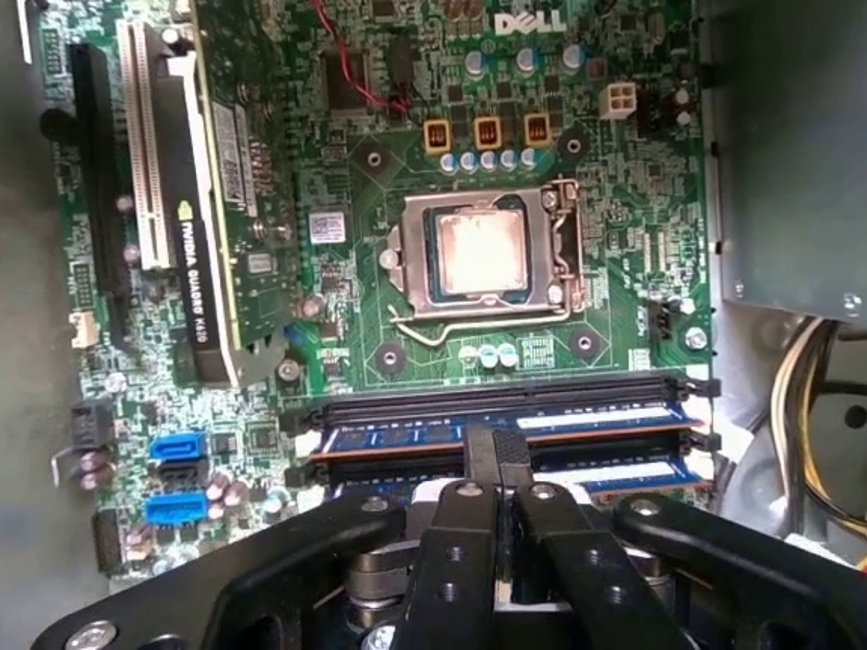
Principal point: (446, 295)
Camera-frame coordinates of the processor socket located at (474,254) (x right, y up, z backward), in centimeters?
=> 1.0, 1.5, -22.1
